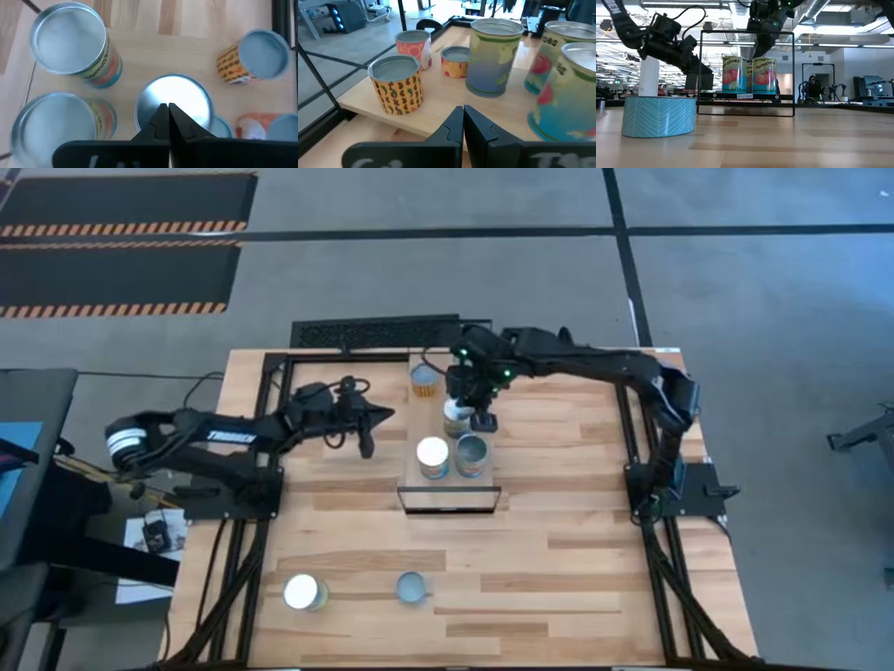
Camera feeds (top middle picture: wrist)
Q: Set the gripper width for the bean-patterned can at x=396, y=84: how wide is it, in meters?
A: ~0.058 m
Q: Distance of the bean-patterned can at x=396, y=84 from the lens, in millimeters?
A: ~178 mm
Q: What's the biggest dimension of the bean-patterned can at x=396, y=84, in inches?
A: ~3.3 in
